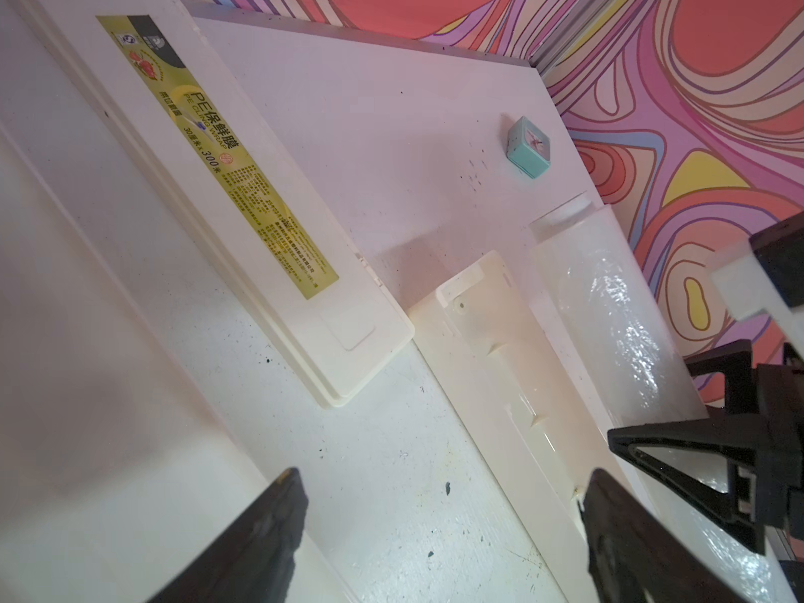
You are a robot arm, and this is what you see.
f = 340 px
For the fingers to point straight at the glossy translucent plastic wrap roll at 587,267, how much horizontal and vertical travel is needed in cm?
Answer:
9 cm right; 1 cm up
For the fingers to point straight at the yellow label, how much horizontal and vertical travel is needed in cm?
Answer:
19 cm left; 10 cm up
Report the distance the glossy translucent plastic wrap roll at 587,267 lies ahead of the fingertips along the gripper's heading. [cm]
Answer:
13 cm
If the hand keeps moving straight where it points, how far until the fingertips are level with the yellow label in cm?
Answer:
22 cm
